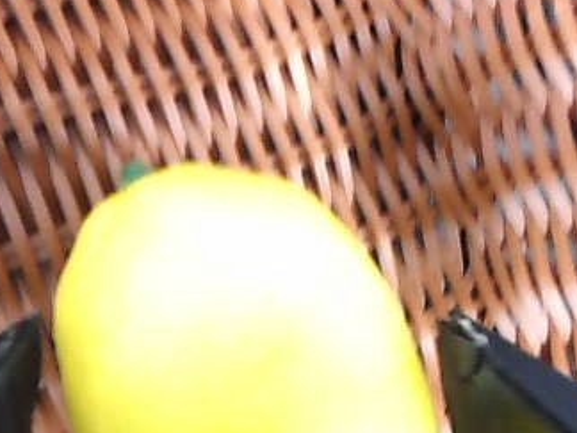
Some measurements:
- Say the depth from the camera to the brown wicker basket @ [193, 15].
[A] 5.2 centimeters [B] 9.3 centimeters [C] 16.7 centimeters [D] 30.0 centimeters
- [C]
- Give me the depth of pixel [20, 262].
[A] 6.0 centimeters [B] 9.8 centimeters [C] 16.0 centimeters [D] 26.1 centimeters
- [C]
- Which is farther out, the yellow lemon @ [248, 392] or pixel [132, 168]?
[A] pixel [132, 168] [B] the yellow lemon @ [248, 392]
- [A]
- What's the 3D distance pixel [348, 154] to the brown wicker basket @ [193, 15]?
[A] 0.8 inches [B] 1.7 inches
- [B]
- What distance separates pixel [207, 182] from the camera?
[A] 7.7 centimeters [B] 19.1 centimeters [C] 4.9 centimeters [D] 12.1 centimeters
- [D]
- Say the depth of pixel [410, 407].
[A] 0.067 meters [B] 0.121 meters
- [B]
